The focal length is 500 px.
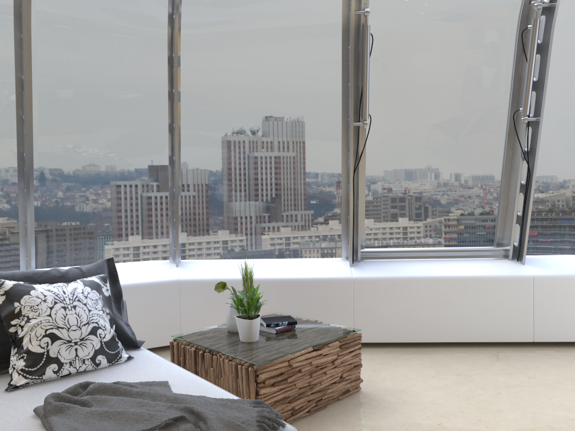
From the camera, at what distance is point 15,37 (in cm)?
375

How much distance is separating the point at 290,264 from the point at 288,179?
0.79 m

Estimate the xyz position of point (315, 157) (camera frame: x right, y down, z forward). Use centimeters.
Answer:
(26, -53, 458)

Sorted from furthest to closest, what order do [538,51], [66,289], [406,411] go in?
[538,51] → [406,411] → [66,289]

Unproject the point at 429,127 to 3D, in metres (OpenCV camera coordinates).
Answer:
(1.27, -0.79, 4.45)

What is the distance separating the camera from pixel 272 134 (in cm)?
453

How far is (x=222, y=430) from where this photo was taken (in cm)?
181

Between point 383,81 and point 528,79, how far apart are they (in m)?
1.15

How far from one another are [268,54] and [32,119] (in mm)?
2005

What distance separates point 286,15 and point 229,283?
92.4 inches

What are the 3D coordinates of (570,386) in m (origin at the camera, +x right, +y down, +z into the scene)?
(1.94, 1.18, 3.42)

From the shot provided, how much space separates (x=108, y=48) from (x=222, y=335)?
2.53 m

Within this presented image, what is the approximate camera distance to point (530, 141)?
14.5 feet

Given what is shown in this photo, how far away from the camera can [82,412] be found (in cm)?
197

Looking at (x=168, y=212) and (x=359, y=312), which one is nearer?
(x=359, y=312)

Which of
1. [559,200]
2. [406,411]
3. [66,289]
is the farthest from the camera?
[559,200]

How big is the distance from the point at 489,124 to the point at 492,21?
34.0 inches

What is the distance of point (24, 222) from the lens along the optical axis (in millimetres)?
4179

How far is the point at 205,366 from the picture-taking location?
10.1ft

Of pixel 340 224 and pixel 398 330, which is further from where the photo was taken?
pixel 340 224

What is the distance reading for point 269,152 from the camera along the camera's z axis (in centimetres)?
459

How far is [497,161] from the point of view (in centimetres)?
452
